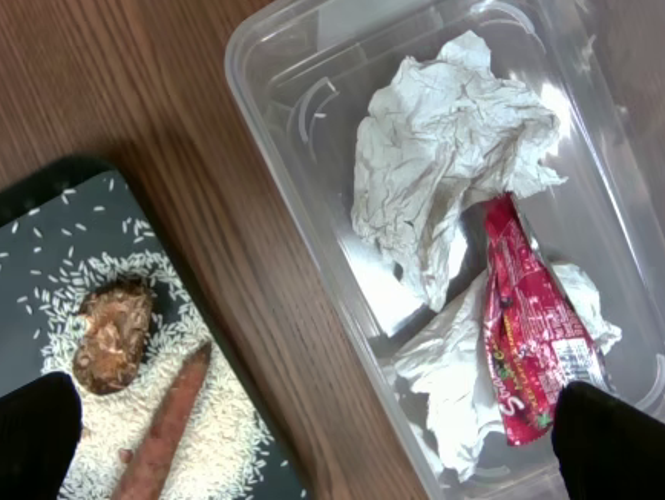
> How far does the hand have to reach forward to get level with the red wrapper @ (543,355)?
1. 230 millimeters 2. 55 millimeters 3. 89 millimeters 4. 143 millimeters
4.
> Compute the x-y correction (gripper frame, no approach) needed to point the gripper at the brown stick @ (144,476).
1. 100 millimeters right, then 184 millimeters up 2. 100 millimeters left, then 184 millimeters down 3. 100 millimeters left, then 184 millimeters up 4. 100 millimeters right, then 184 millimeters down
2.
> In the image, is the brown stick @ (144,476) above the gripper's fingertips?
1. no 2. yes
1.
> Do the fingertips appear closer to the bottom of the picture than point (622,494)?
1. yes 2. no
2.
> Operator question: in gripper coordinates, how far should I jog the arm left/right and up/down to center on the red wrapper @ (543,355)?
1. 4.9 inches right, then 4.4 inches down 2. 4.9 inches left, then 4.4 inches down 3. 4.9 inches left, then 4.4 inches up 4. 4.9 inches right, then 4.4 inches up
1.
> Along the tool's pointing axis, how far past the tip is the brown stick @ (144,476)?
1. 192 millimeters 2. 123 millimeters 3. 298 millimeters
2.
